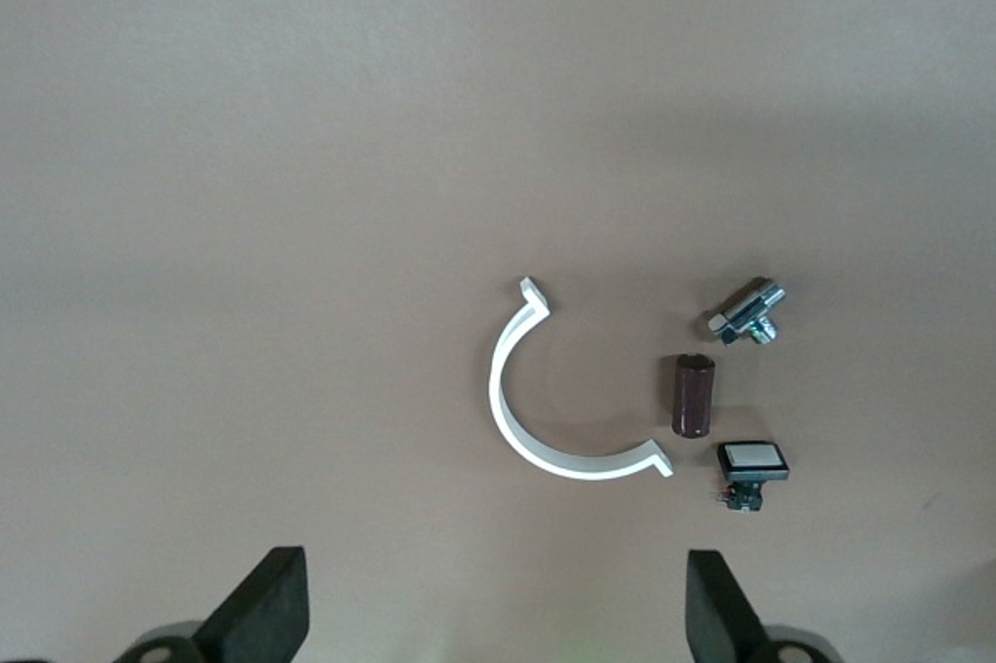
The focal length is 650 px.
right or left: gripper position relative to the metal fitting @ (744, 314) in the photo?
Left
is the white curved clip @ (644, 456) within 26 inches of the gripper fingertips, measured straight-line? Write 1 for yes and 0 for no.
1
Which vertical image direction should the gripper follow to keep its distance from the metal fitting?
Down
